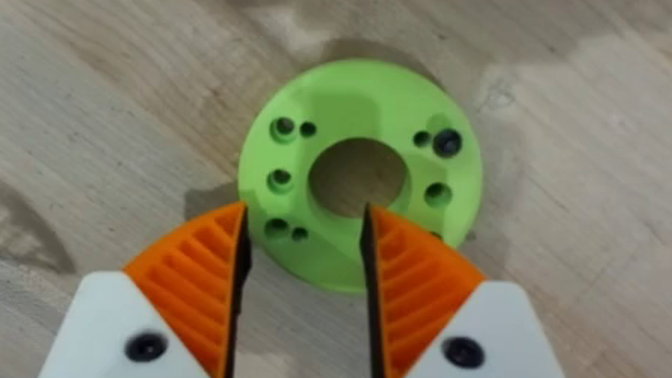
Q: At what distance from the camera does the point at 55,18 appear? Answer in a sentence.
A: The distance between the lens and the point at 55,18 is 7.9 in.
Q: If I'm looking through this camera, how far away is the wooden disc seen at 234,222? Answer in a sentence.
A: I can't find the wooden disc in this picture.
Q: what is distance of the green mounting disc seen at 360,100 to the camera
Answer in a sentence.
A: The green mounting disc seen at 360,100 sits 7.7 in from the camera.
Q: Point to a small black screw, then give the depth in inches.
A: 446,141, 7.9 in
